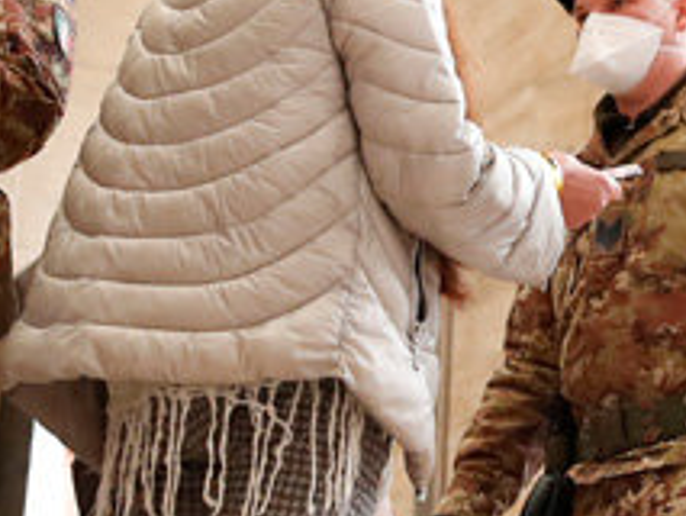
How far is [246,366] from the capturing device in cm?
250

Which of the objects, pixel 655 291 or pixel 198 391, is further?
pixel 655 291

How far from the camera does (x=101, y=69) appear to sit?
552 inches

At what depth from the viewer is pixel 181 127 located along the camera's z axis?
8.83 ft

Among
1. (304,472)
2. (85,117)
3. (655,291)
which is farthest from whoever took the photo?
(85,117)

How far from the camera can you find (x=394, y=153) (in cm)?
260

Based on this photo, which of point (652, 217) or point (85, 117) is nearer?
point (652, 217)

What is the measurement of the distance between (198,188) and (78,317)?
23 cm

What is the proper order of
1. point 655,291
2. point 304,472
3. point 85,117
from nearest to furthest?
1. point 304,472
2. point 655,291
3. point 85,117

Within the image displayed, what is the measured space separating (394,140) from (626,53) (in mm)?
1450

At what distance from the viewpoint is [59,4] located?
303cm

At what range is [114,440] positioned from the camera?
264cm

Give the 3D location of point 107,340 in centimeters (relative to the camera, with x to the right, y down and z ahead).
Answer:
(-29, 10, 254)

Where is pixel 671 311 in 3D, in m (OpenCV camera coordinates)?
(0.59, 0.10, 3.60)

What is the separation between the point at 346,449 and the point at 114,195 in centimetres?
47

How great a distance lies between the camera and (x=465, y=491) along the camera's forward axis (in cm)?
384

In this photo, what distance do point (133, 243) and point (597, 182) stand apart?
73cm

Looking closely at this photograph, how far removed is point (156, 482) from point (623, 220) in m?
1.47

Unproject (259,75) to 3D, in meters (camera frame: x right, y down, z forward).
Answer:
(-0.11, -0.24, 2.66)

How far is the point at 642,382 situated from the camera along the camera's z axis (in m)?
3.59

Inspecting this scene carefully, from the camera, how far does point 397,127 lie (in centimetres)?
259

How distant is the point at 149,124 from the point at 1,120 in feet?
0.81
